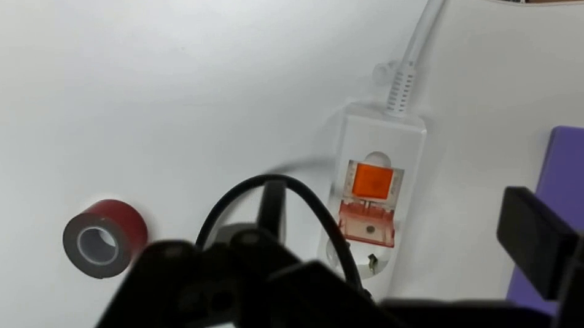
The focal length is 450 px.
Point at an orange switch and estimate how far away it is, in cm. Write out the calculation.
Position in the image: (374, 176)
Endpoints: (354, 179), (390, 185)
Span in pixels = √((390 - 354)² + (185 - 179)²) = 36 px
Actual span ≈ 2.2 cm
Depth = focal length · actual span / span in pixels = 450 · 2.2 / 36 = 27.5 cm
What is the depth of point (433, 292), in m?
0.324
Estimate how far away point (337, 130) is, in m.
0.298
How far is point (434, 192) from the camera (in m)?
0.304
